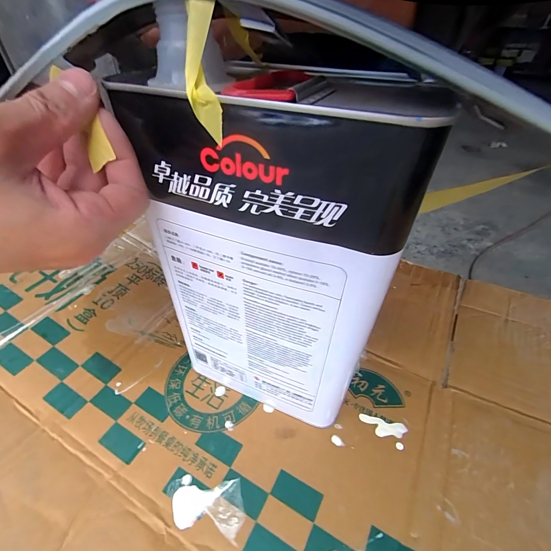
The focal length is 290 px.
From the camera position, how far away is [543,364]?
0.301 metres

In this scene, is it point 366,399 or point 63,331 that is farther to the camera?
point 63,331

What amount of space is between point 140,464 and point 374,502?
0.647ft

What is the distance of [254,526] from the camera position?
0.678ft

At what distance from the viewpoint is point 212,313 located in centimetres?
22.3

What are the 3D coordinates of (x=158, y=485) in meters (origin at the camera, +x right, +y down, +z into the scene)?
(-0.098, 0.175, 0.229)

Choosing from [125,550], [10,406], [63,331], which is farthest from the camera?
[63,331]

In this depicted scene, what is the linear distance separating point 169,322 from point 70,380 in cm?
11.6

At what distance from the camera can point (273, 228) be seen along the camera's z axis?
0.153 m

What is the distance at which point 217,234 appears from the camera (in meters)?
0.171

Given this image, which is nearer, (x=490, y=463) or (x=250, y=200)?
(x=250, y=200)

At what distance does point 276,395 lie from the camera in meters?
0.258

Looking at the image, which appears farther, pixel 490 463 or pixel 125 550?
pixel 490 463

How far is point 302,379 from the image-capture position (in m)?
0.224

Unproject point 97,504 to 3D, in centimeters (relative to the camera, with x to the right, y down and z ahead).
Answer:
(-14.2, 18.3, 21.7)

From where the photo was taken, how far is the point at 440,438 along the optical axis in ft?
0.847

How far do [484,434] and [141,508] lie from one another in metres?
0.297

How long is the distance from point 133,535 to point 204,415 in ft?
0.325

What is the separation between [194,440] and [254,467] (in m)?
0.060

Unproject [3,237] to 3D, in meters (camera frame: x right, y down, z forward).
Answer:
(-0.108, -0.015, 0.114)

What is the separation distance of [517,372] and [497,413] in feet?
0.194

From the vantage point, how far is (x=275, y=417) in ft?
0.901

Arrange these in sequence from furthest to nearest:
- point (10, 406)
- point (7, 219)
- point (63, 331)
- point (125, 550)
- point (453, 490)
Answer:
point (63, 331)
point (10, 406)
point (453, 490)
point (125, 550)
point (7, 219)
